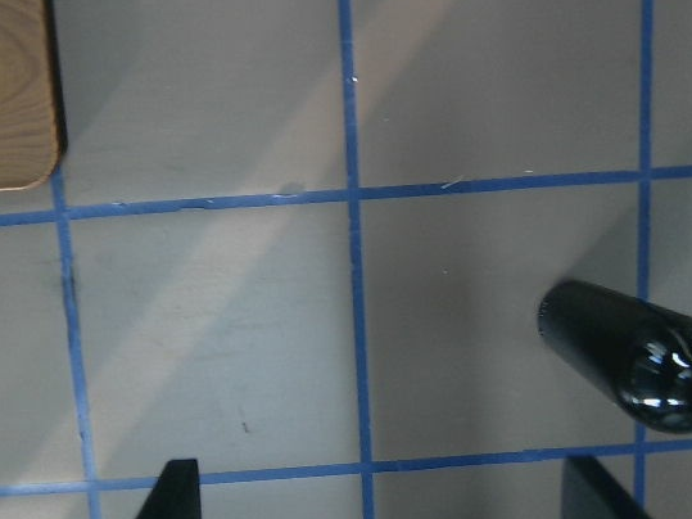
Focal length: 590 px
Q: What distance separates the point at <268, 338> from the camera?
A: The point at <268, 338> sits about 50.4 centimetres away.
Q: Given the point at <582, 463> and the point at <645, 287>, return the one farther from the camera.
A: The point at <645, 287>, I'd say.
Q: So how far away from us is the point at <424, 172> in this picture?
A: It's about 49.0 centimetres away.
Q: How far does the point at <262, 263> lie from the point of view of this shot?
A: It's 49.5 centimetres away.
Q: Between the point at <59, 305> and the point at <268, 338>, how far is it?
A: Just about 17.8 centimetres.
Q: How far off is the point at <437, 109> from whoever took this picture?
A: 48.3 centimetres or so.
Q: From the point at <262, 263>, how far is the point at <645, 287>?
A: About 32.4 centimetres.
